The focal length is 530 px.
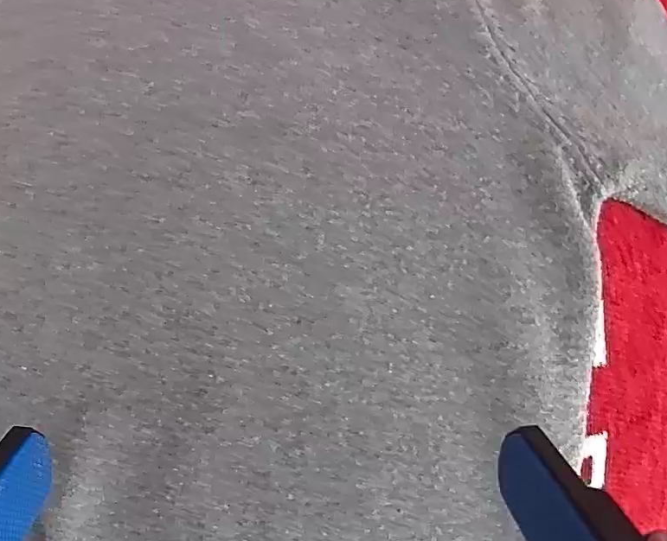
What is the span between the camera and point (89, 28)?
19.9cm

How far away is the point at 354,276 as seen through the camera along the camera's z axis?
17.8 centimetres

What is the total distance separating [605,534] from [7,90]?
0.839 ft

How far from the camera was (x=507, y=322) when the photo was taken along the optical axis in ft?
0.56

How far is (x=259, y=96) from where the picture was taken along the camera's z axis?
192mm

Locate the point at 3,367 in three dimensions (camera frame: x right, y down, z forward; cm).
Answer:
(-12.4, 3.7, 17.0)

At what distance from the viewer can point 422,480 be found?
0.17 m

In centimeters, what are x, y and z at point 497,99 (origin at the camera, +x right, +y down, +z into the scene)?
(6.4, -6.5, 18.9)

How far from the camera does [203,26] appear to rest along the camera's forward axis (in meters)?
0.20

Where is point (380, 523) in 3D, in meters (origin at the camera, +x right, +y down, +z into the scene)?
(0.017, 0.084, 0.163)

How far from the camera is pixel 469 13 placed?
0.646 ft

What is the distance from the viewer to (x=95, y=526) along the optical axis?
0.16m

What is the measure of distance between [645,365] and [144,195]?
0.20 metres

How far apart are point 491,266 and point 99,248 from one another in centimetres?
14.0

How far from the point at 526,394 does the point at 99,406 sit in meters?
0.15

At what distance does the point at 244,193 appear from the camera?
18.5 centimetres

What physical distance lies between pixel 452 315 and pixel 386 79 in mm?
91

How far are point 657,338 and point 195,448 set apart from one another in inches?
7.06
